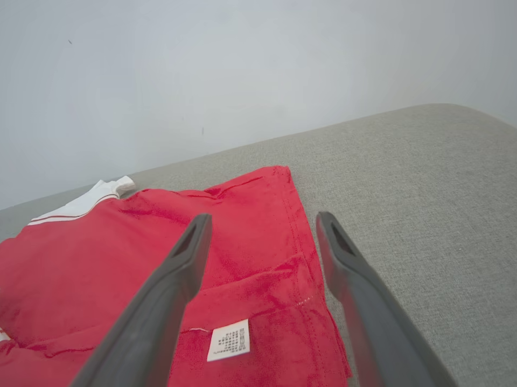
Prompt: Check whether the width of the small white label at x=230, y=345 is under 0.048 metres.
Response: Yes

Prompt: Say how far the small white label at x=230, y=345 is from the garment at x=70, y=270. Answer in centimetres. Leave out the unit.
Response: 20.3

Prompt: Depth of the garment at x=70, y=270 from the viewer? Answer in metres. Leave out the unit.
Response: 0.267

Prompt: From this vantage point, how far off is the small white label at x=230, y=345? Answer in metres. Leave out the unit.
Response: 0.179

